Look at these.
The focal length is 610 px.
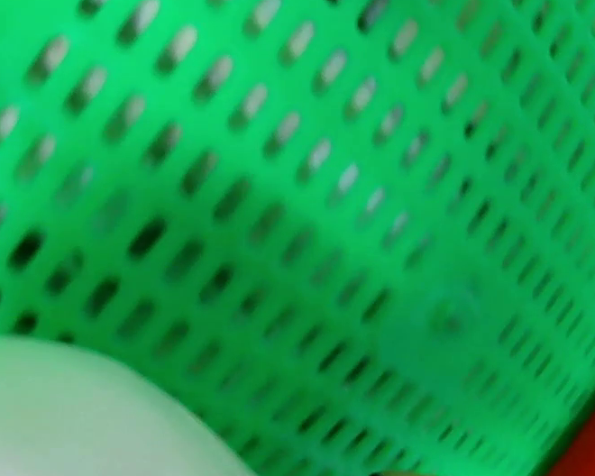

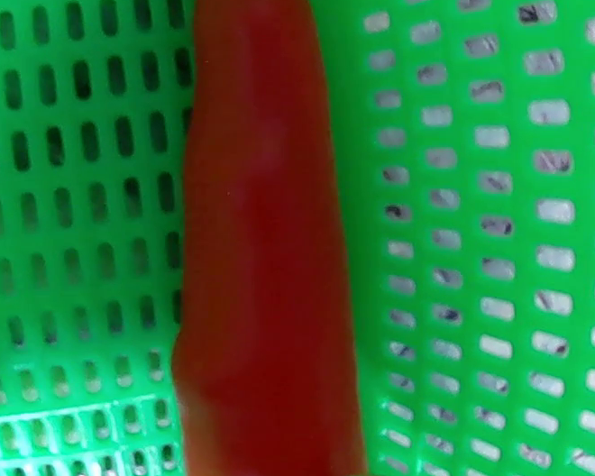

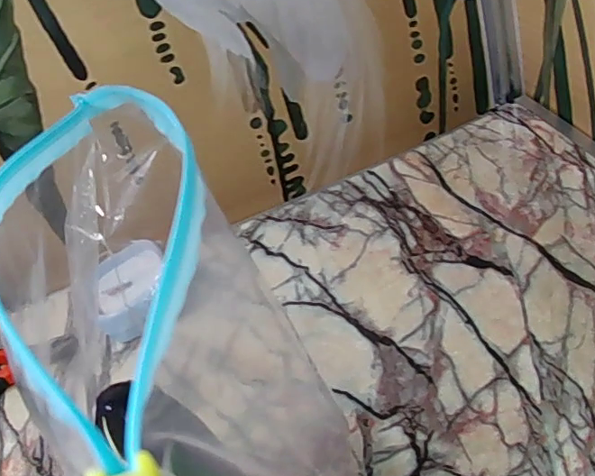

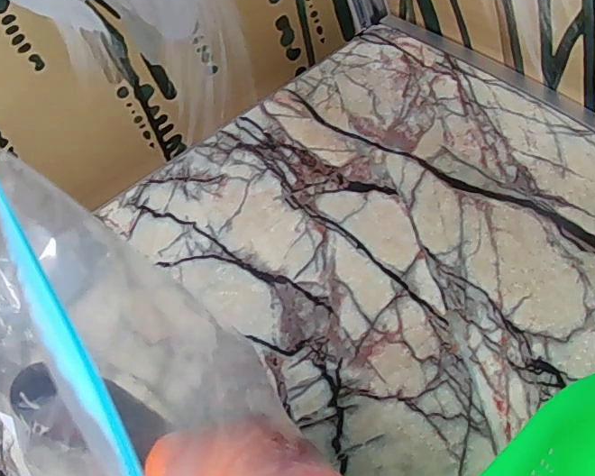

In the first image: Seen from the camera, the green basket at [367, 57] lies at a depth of 8.9 centimetres.
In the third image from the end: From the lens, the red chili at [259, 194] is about 9.8 centimetres away.
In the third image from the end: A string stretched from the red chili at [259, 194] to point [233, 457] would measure 4.6 centimetres.
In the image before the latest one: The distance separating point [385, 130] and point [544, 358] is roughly 39.2 centimetres.
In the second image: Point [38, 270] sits 11.1 centimetres from the camera.
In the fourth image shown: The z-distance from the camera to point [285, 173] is 58.8 centimetres.
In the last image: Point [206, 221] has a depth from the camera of 57.8 centimetres.
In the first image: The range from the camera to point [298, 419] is 10.9 centimetres.
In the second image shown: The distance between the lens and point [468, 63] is 9.4 centimetres.
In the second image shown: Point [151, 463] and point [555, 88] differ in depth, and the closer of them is point [555, 88].
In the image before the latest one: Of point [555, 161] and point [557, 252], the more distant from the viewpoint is point [555, 161].
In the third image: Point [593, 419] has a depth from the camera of 37.7 centimetres.
